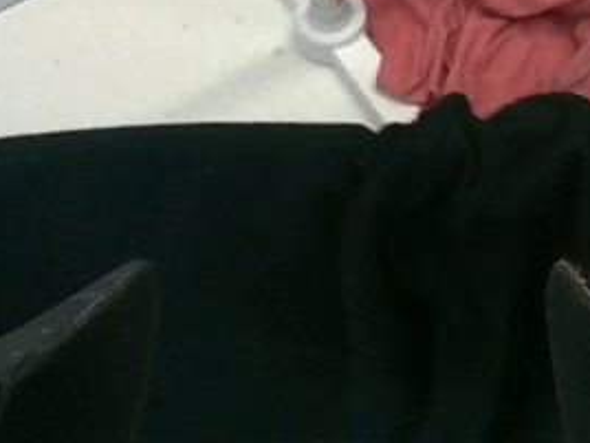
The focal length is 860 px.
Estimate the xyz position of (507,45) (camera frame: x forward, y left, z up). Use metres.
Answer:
(0.636, -0.162, 0.134)

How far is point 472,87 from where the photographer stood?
622 millimetres

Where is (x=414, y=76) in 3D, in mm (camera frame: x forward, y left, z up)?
(626, -89, 108)

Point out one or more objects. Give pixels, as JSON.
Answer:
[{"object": "t-shirt", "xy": [221, 276]}]

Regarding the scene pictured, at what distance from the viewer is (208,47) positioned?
0.700 m

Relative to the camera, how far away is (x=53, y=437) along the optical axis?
110mm

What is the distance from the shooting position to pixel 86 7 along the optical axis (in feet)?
2.399

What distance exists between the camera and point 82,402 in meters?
0.118

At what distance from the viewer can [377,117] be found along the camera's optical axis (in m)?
0.637

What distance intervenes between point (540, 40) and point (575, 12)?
34 mm

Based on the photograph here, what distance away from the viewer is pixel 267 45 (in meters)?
0.691

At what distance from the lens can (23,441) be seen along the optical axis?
0.335 feet
